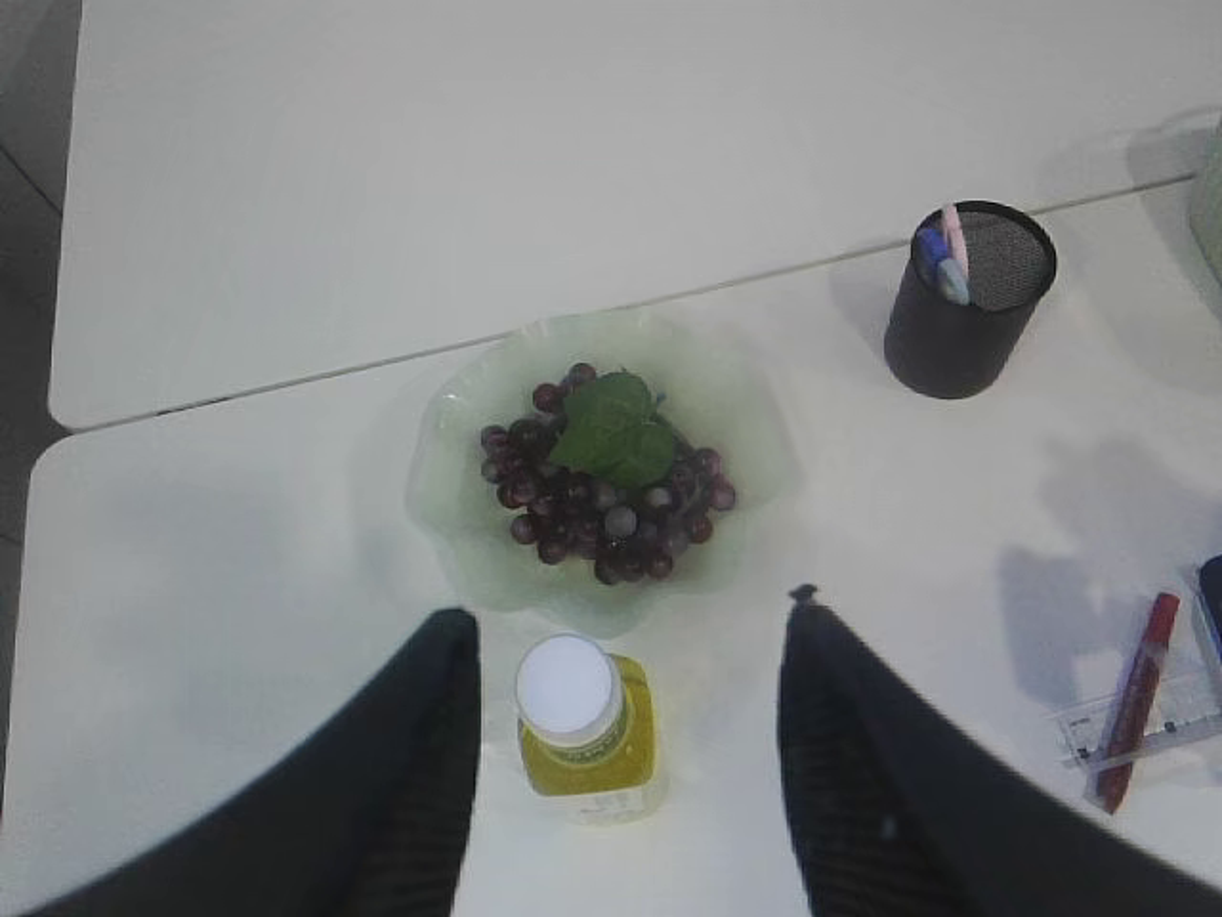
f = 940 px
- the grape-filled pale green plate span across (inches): 9.2
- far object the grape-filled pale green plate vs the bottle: grape-filled pale green plate
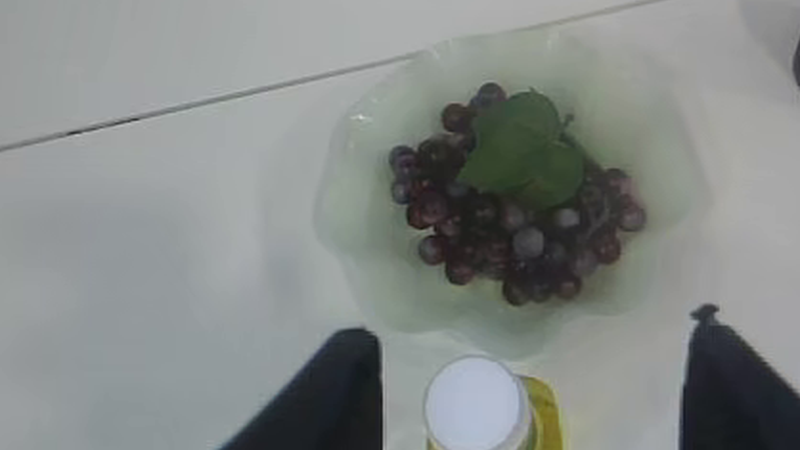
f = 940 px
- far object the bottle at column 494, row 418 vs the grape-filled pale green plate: grape-filled pale green plate
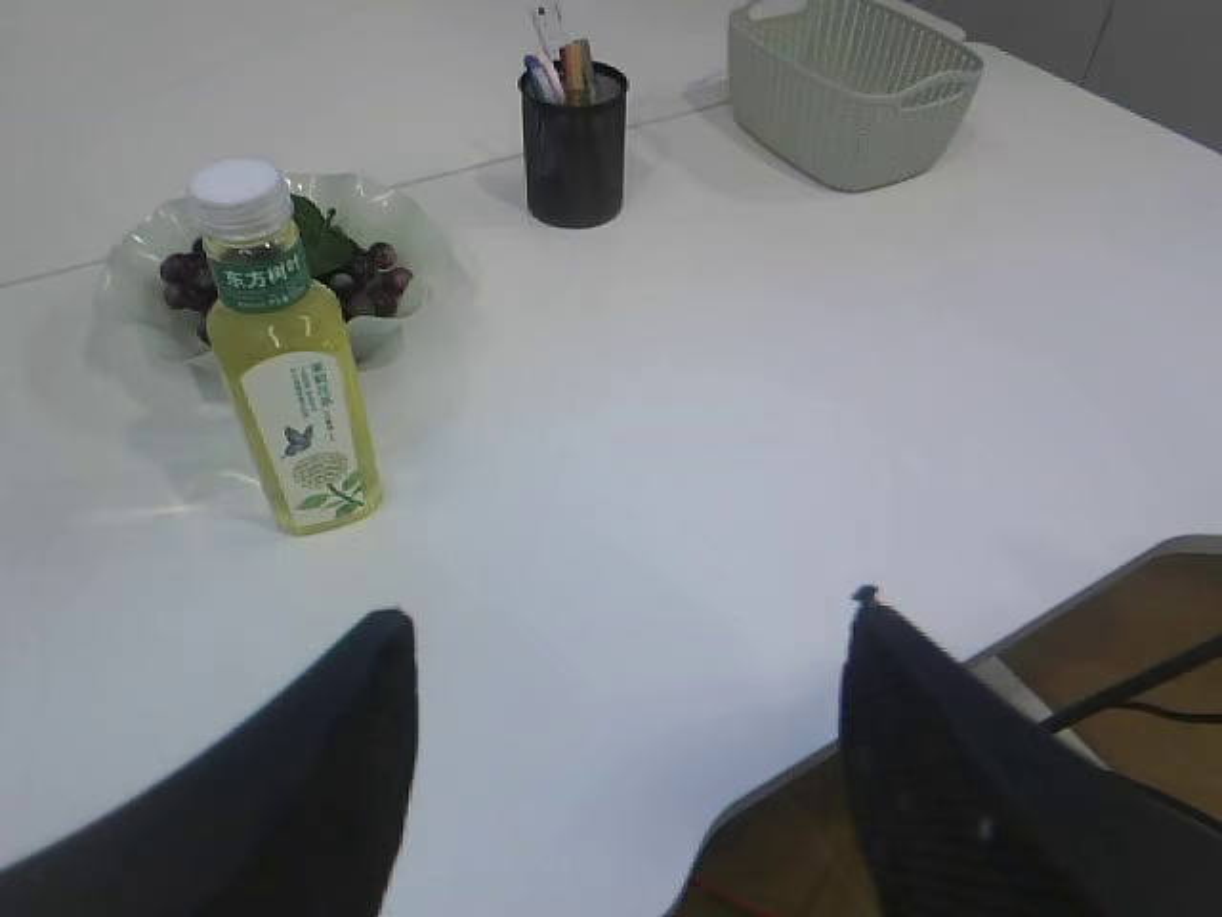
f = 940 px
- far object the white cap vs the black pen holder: black pen holder
